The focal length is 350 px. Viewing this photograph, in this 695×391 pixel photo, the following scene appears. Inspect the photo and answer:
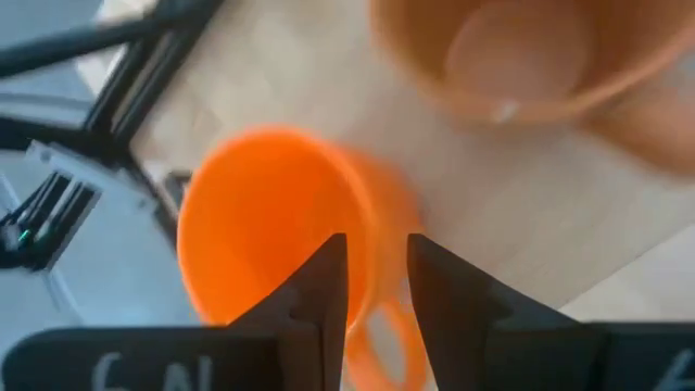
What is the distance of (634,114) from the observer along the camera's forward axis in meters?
0.15

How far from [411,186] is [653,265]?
112 millimetres

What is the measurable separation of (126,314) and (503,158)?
0.58 m

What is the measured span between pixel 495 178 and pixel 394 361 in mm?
114

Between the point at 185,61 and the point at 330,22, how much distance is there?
326 mm

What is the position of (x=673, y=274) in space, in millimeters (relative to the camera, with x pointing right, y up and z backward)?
(141, -34, -151)

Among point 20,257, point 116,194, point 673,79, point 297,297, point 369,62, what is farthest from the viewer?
point 20,257

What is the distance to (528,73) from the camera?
16.7cm

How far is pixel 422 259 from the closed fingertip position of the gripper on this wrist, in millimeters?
23

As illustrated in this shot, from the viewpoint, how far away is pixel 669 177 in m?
0.15

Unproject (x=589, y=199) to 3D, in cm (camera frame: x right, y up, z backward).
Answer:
(11.0, -0.1, -15.9)

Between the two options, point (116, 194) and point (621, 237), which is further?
point (116, 194)

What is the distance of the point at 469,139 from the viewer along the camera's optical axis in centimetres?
17.8

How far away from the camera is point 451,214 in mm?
182

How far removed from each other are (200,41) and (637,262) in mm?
484

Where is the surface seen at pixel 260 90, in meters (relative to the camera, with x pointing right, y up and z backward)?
(-0.101, 0.123, -0.410)

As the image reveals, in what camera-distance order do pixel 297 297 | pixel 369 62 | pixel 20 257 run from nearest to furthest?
pixel 297 297 < pixel 369 62 < pixel 20 257

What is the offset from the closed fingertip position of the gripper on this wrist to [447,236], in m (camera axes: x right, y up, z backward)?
(0.042, -0.002, -0.074)

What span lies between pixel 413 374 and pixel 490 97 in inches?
5.96

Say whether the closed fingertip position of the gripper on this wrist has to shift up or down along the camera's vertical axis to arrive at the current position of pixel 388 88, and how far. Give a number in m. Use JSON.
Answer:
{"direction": "up", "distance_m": 0.078}

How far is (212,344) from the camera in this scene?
0.112ft

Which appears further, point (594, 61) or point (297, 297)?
point (594, 61)

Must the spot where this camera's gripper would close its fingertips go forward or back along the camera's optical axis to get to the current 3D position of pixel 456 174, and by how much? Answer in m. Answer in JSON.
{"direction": "forward", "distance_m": 0.072}

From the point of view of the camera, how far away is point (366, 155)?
200 mm

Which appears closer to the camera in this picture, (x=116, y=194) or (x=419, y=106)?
(x=419, y=106)

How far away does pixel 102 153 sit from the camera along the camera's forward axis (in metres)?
0.48

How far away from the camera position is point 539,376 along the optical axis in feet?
0.15
